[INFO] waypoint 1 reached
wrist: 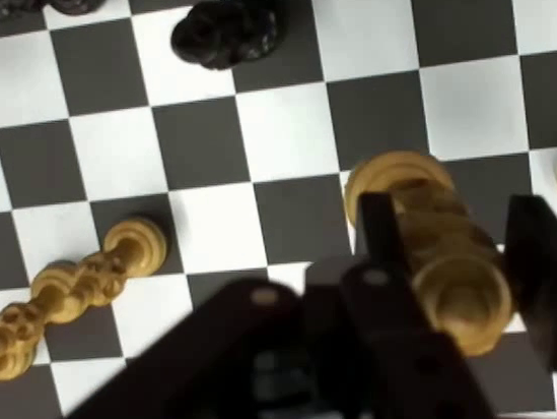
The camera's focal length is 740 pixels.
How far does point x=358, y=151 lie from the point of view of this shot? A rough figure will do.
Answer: Approximately 315 mm
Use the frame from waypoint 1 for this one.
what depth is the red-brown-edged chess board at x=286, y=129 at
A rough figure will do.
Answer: Approximately 320 mm
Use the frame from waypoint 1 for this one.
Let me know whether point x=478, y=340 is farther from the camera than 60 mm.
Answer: Yep
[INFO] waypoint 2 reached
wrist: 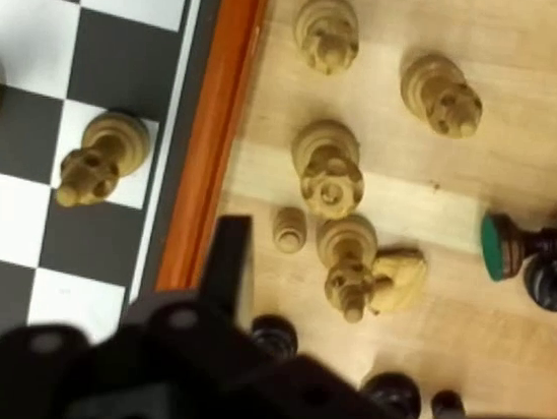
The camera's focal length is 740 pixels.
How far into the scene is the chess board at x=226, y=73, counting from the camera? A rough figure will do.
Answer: Approximately 306 mm
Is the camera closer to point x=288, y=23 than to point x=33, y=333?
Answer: Nope
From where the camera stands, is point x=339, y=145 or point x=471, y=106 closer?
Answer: Point x=471, y=106
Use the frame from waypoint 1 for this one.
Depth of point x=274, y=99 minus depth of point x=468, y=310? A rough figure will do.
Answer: Approximately 166 mm
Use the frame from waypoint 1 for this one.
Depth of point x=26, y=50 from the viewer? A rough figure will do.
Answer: Approximately 336 mm
